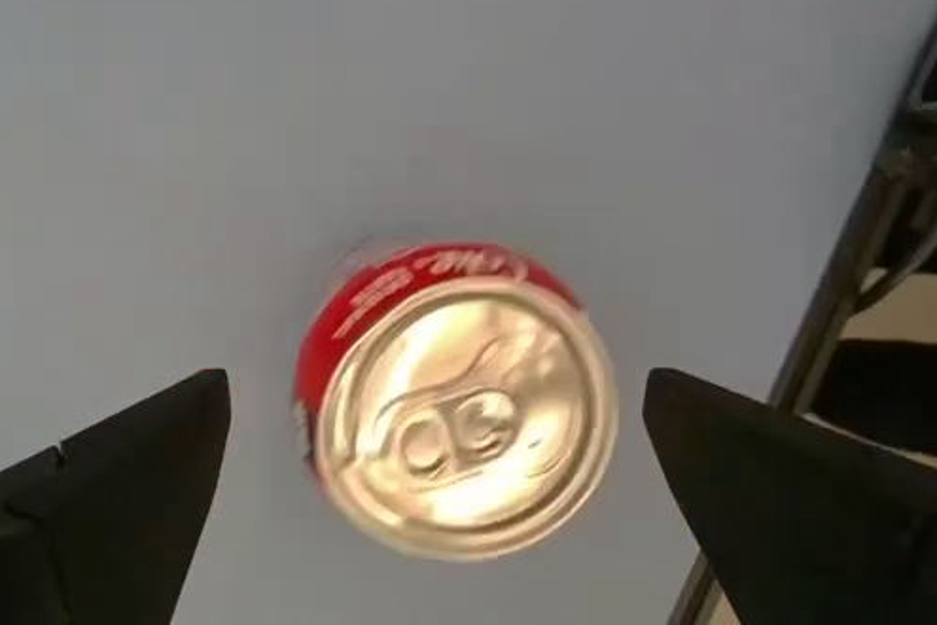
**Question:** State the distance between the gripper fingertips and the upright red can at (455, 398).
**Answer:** 5 mm

